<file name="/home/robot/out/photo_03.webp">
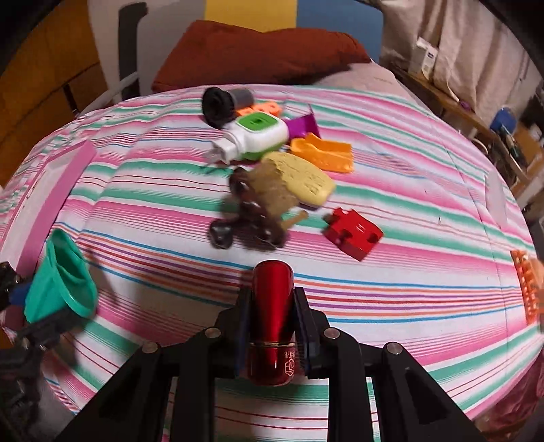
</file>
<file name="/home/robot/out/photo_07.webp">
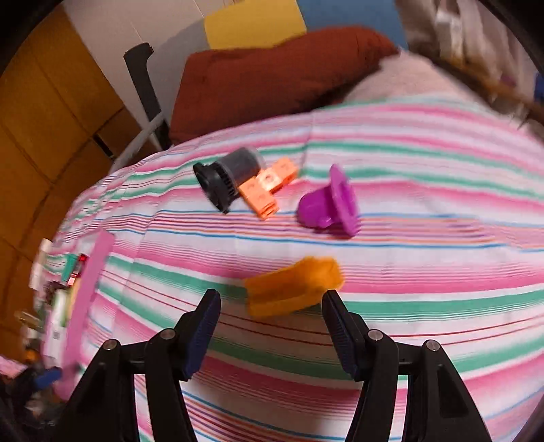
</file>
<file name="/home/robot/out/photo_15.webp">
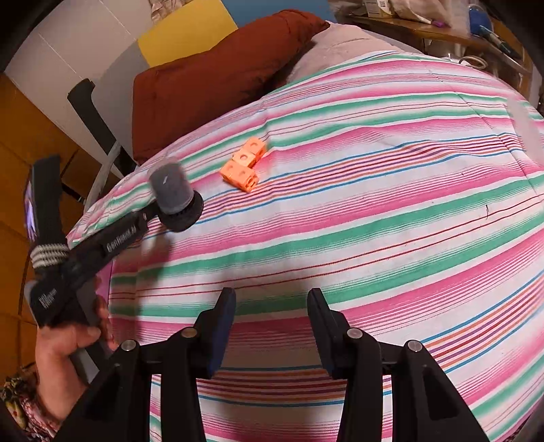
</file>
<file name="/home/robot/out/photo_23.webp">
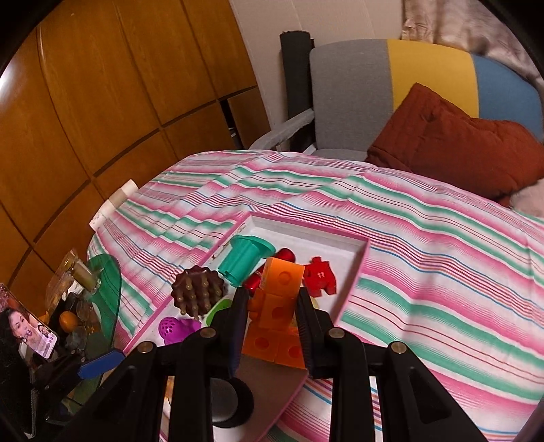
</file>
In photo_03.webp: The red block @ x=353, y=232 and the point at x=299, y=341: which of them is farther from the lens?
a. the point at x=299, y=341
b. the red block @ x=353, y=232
b. the red block @ x=353, y=232
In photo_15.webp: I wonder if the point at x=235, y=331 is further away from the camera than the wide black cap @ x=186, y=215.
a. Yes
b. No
b. No
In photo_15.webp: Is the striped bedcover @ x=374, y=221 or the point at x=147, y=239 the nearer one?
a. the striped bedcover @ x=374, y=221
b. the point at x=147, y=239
a. the striped bedcover @ x=374, y=221
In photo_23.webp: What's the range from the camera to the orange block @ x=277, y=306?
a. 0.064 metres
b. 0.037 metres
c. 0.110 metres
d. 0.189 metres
c. 0.110 metres
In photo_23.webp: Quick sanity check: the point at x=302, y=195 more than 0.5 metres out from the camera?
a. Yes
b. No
b. No
